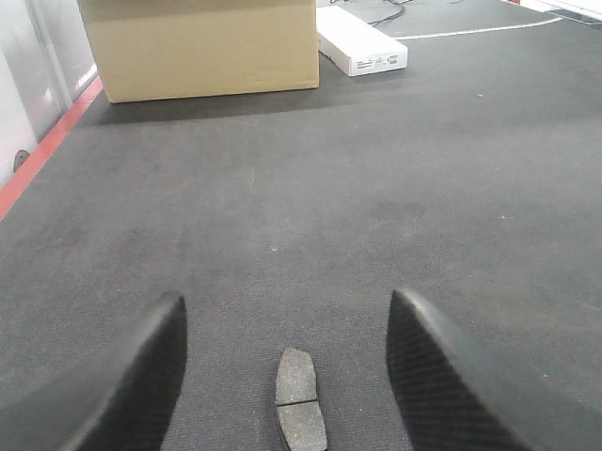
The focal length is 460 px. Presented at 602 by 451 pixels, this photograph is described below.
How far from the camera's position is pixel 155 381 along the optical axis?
9.3cm

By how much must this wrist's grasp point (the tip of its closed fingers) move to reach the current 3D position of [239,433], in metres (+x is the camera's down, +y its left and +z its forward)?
(0.143, 0.038, 0.233)

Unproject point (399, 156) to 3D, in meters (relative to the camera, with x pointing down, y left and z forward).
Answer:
(-0.073, -0.167, 0.708)

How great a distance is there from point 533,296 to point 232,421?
29.9 cm

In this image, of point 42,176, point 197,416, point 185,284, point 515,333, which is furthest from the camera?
point 42,176

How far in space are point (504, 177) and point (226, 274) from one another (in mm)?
398

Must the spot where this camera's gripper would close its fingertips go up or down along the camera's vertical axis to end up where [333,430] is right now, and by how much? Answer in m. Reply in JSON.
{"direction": "down", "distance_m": 0.140}

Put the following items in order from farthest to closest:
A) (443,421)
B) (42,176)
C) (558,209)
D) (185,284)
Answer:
(42,176)
(558,209)
(185,284)
(443,421)

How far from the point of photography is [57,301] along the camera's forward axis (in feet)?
1.607

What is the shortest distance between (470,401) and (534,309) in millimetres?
413

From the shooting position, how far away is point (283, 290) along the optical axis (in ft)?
1.568

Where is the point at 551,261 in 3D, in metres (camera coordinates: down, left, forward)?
(0.060, -0.271, 0.485)

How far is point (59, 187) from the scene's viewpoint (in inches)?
27.63

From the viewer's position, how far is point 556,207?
22.28 inches

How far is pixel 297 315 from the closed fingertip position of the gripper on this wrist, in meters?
0.337

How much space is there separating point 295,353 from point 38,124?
771mm

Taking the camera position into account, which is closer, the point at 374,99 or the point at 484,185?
the point at 484,185

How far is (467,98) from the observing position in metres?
0.887

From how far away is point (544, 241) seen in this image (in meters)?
0.513

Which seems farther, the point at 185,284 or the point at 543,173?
the point at 543,173

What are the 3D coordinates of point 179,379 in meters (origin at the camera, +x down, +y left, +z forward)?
(0.041, 0.026, 0.110)

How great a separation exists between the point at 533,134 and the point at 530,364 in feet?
1.523

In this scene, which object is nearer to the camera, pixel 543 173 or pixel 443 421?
pixel 443 421

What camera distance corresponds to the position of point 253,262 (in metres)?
0.519

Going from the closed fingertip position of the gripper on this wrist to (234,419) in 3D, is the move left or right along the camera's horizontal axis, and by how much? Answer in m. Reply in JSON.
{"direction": "left", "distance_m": 0.043}

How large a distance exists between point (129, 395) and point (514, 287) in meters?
0.456

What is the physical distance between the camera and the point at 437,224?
553 millimetres
